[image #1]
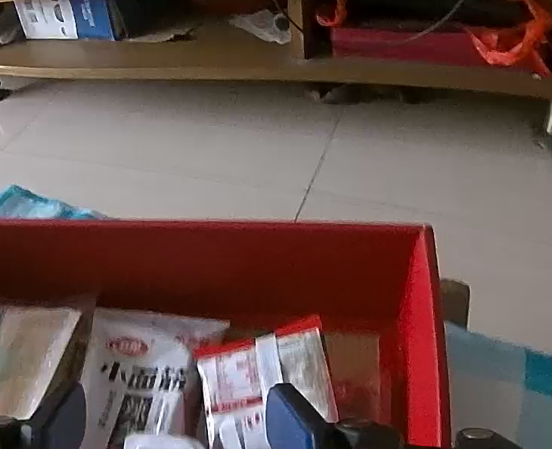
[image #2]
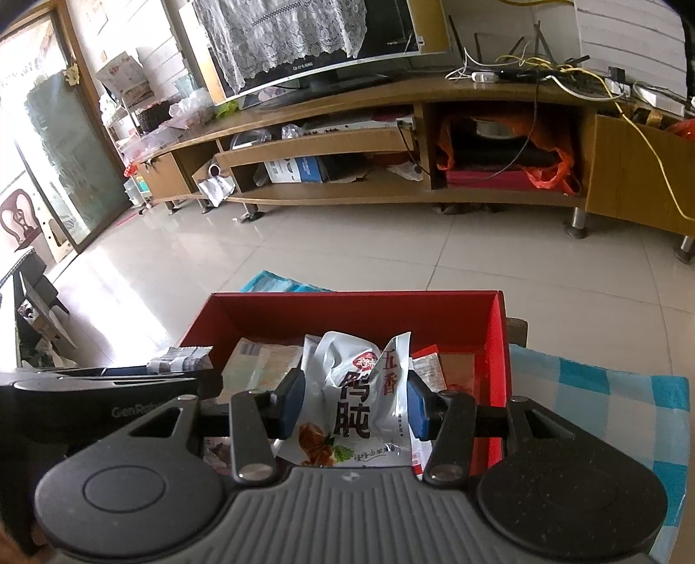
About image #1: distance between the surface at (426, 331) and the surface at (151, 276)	14 centimetres
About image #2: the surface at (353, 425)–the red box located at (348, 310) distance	16 centimetres
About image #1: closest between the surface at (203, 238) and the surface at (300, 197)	the surface at (203, 238)
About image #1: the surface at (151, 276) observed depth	29 centimetres
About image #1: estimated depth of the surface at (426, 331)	23 centimetres
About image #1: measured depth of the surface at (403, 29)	76 centimetres
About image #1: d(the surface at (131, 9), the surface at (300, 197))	47 centimetres
